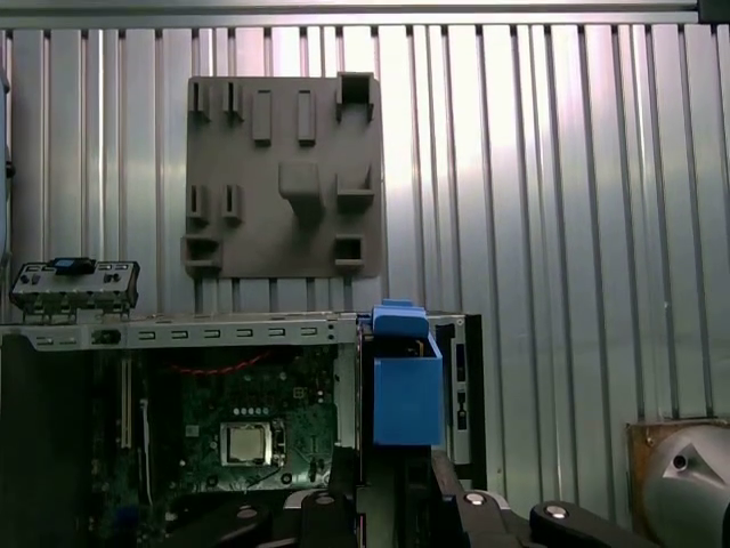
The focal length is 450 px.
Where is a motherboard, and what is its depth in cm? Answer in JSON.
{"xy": [191, 421], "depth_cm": 45.3}
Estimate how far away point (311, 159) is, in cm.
48.0
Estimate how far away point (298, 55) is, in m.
0.495
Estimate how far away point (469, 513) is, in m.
0.104
